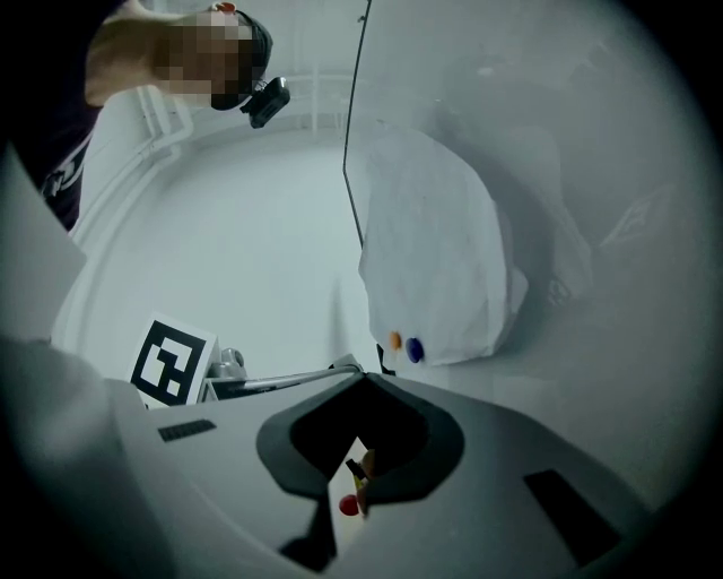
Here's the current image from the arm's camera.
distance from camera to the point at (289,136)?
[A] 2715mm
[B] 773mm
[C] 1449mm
[C]
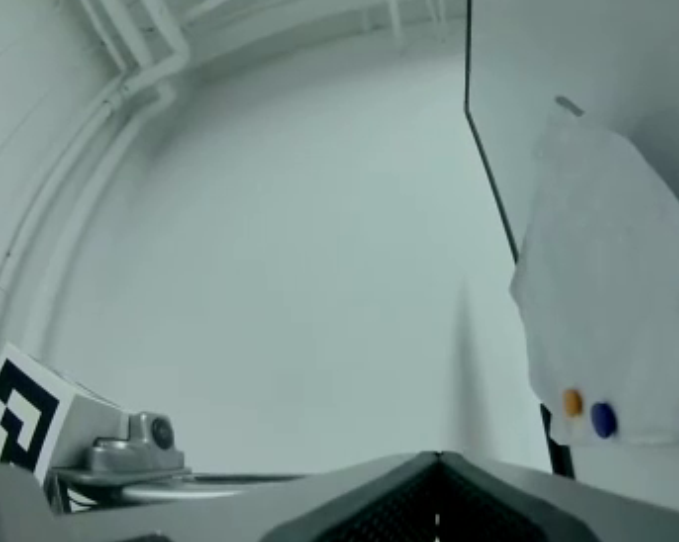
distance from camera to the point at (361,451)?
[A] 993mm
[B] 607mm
[B]
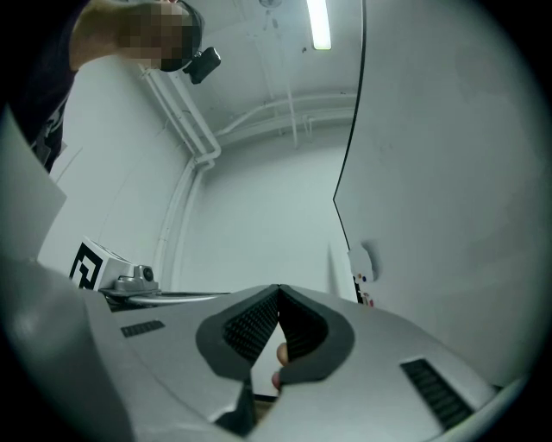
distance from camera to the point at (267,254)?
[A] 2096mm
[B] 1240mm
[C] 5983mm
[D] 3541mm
[B]
